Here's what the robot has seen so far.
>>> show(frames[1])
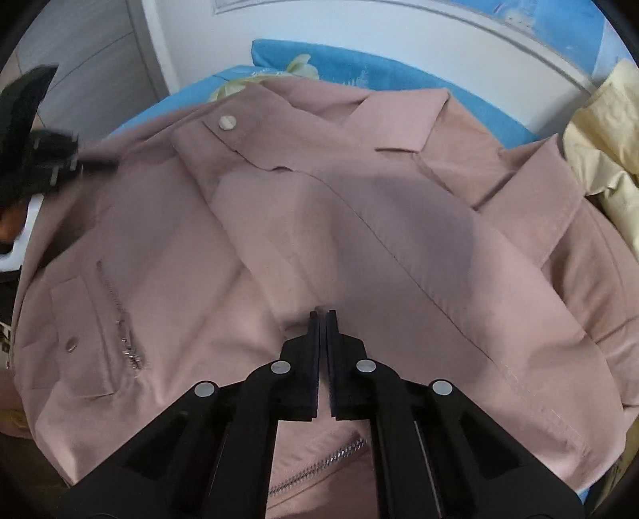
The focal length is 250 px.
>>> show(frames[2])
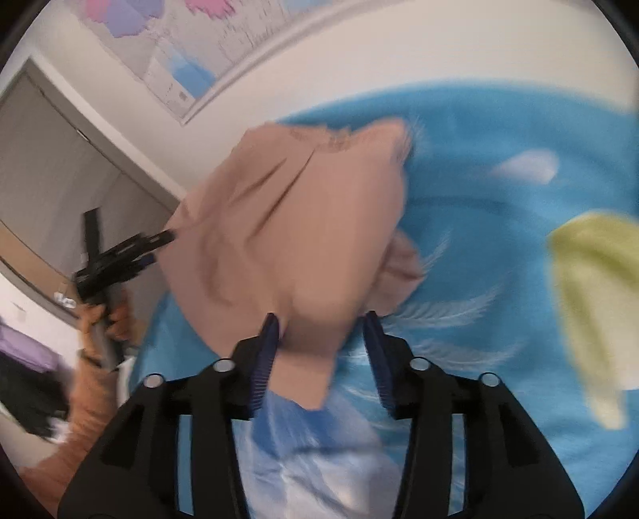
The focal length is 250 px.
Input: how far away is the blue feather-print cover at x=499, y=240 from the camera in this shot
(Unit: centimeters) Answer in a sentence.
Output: That's 11.3 cm.
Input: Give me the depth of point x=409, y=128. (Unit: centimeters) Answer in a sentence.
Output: It's roughly 17.6 cm from the lens.
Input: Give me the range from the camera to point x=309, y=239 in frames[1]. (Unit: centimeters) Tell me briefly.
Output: About 12.5 cm.
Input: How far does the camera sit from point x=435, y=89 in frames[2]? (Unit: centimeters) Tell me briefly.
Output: Roughly 13.9 cm from the viewpoint.
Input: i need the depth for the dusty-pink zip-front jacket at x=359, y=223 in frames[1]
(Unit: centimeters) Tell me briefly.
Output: Approximately 12.4 cm.
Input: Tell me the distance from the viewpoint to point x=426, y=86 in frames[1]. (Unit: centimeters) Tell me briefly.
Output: Roughly 21.0 cm from the viewpoint.
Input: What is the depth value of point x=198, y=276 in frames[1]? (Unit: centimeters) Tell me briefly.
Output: Approximately 12.8 cm.
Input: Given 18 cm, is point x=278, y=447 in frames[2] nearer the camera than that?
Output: Yes.
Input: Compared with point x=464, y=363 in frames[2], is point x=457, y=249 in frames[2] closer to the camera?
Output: No.
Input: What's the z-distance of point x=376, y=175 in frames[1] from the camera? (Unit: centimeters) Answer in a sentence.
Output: It's about 13.4 cm away.
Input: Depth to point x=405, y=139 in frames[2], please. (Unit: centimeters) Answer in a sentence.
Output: The camera is 15.5 cm from point x=405, y=139 in frames[2].
